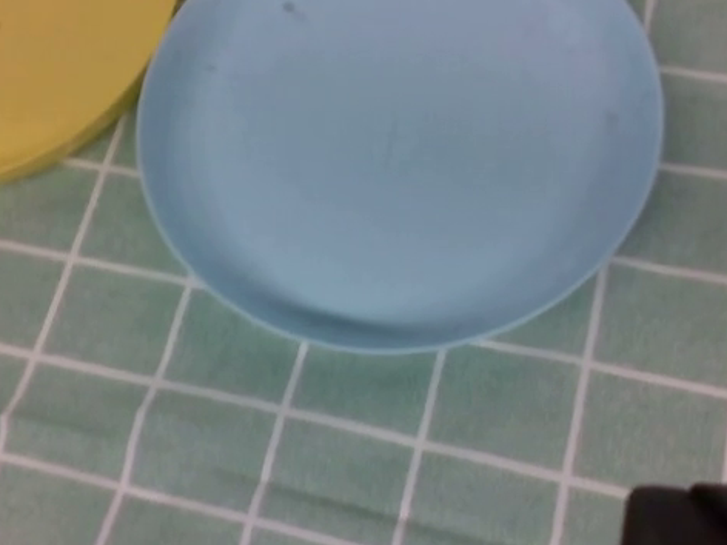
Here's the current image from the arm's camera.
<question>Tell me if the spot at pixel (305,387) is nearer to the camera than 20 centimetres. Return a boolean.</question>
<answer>false</answer>
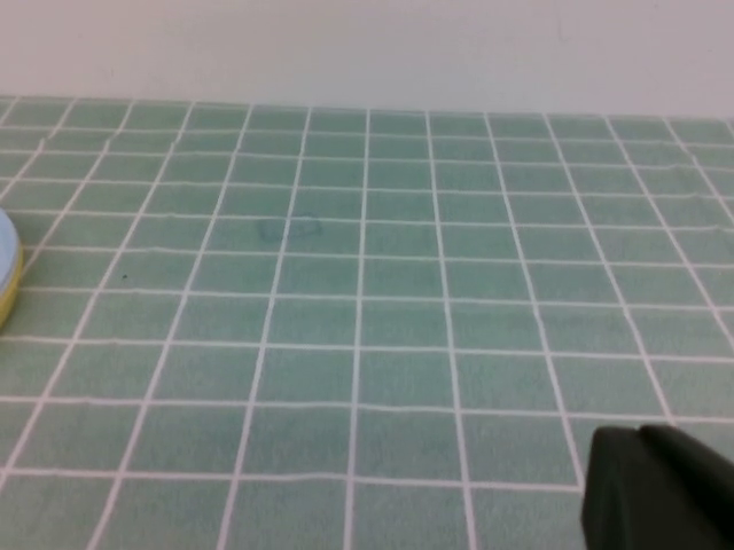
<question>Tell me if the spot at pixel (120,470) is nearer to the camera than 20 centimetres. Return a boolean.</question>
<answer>false</answer>
